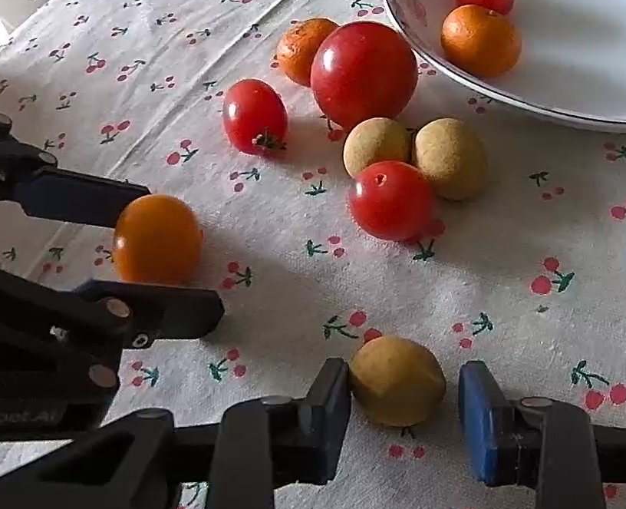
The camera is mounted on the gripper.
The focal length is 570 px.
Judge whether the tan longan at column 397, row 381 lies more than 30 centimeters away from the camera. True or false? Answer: false
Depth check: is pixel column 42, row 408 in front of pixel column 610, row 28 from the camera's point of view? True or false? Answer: true
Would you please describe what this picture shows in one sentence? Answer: Black robotic grippers reach over a cherry-patterned tablecloth with red tomatoes, small orange fruits and round tan fruits on it, beside a white dish holding more fruit.
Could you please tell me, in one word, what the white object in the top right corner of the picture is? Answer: Plate
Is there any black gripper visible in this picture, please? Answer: Yes, black gripper jaws are visible.
